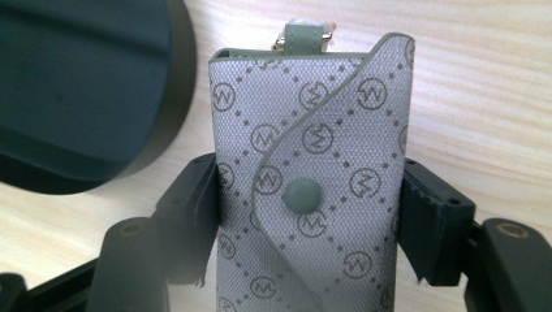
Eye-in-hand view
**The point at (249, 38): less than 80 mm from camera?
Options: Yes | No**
No

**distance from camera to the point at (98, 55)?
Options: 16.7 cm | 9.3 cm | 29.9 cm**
16.7 cm

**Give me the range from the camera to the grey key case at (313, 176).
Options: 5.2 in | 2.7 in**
2.7 in

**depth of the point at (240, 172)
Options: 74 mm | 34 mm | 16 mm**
74 mm

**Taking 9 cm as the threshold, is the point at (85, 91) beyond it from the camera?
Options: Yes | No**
Yes

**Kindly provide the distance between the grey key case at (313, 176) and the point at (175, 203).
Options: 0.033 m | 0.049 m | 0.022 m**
0.033 m

